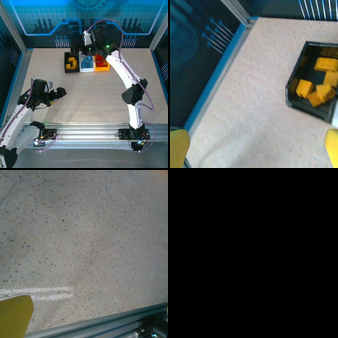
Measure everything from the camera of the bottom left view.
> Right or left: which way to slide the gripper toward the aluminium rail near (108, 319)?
right
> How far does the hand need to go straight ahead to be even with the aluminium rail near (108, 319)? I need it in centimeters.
16.9
